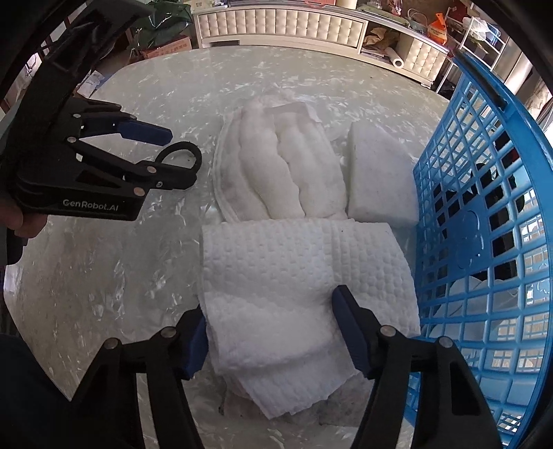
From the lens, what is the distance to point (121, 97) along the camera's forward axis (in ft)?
0.64

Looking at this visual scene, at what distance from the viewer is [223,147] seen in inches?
5.99

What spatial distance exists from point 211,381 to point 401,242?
15.2 cm

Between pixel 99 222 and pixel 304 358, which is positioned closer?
pixel 304 358

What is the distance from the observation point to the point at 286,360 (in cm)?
8.4

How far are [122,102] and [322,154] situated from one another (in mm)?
283

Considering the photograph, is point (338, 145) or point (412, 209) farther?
point (338, 145)

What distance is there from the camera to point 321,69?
20.8 cm

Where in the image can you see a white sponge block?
[380,180]

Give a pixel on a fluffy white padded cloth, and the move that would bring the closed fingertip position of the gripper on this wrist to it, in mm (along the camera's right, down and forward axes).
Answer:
(287, 166), offset (5, -85, 15)

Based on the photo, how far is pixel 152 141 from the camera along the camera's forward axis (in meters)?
0.15

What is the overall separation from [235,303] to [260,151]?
0.11m

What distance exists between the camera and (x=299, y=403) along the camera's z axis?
81 millimetres

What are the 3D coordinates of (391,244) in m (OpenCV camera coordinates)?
(0.069, 0.005, 0.115)

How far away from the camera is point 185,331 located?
0.07m

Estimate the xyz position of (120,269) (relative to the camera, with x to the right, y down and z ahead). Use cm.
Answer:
(-11.1, 2.4, 11.8)

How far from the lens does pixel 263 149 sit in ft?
0.48

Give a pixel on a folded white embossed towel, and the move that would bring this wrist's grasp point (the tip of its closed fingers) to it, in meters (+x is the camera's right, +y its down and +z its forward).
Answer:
(294, 263), offset (0.007, -0.023, -0.026)

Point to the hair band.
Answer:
(181, 145)

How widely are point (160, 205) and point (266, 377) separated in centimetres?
12.9

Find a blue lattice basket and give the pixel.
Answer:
(484, 242)

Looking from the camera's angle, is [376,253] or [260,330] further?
[376,253]
